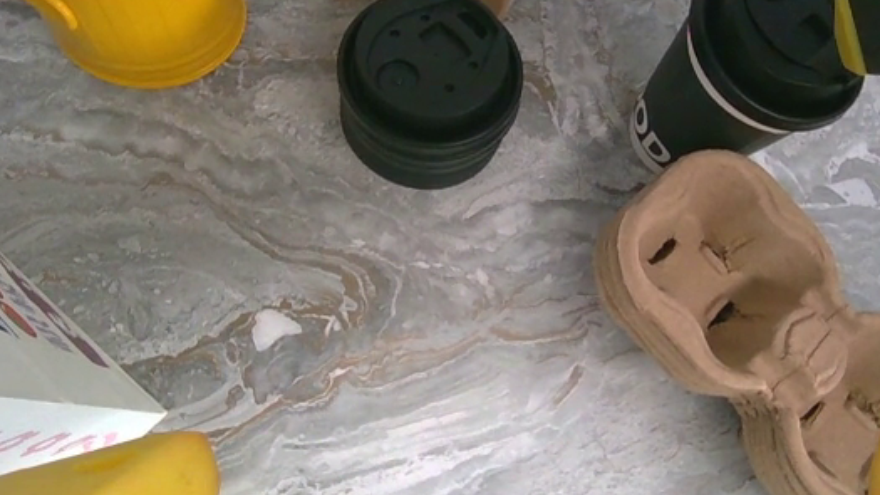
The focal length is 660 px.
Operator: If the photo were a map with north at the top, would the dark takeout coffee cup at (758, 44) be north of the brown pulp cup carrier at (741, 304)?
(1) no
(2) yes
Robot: (2)
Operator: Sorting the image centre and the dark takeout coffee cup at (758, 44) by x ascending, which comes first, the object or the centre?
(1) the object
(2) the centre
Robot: (2)
